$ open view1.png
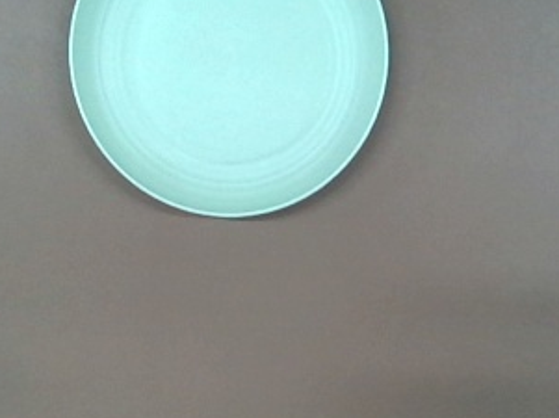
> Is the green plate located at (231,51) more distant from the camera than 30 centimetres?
Yep
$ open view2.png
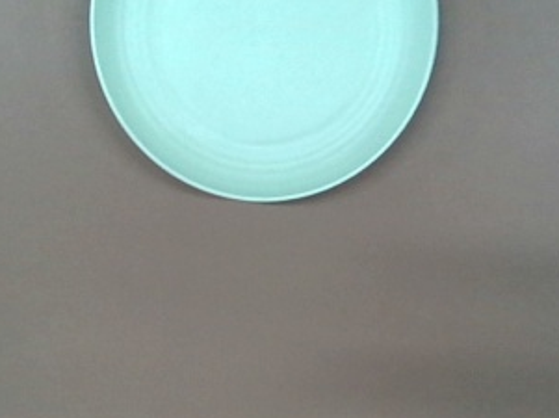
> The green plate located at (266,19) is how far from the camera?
49.9 centimetres.
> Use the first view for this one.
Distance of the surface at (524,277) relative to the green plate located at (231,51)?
My estimate is 28.4 centimetres.
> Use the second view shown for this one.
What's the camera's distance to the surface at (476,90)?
That's 50.9 centimetres.
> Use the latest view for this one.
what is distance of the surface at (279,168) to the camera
It's about 50.9 centimetres away.
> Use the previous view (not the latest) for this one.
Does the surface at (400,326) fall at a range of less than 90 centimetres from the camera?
Yep
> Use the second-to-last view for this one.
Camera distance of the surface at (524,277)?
56.3 centimetres.
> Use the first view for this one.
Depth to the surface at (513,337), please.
About 56.7 centimetres from the camera.
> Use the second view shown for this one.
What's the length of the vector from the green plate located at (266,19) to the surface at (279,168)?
Roughly 10.1 centimetres in a straight line.
